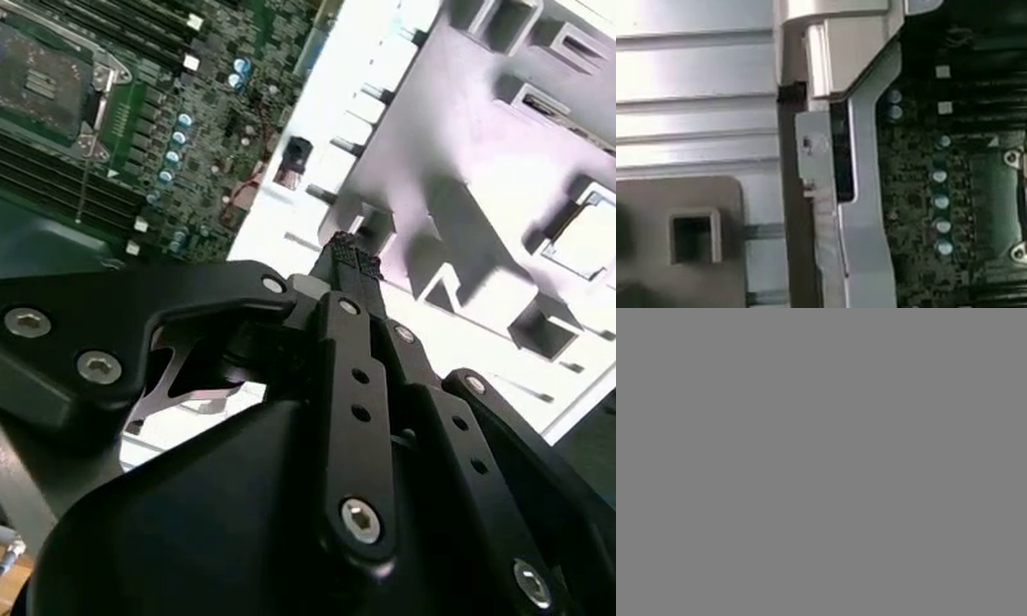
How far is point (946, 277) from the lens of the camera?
36.5 cm

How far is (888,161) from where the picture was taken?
14.51 inches

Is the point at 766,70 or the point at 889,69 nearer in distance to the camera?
the point at 889,69

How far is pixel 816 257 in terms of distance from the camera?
350 millimetres

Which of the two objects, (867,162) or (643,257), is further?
(643,257)

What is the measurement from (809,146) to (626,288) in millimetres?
176

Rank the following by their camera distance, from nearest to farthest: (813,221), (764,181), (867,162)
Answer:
(867,162) → (813,221) → (764,181)

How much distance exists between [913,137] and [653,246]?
6.54 inches

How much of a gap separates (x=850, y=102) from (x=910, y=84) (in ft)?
0.486

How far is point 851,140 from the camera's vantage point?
232 millimetres

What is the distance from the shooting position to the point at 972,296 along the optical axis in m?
0.361

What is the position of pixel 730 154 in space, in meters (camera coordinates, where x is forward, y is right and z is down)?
(0.382, -0.055, 0.001)

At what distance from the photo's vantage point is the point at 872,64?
0.226 meters

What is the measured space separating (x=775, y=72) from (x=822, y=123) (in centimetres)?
12.9

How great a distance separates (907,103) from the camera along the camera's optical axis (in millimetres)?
371

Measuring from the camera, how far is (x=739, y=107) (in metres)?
0.386

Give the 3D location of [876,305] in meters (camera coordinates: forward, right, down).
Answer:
(0.210, 0.019, 0.051)

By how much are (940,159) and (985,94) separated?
0.046 meters

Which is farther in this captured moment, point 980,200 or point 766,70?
point 766,70

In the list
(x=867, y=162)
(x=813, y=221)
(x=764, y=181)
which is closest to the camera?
(x=867, y=162)

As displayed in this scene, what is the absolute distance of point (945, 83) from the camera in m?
0.362

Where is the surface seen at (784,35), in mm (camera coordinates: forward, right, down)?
(240, -14, -44)

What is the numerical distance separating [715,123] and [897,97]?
0.362ft
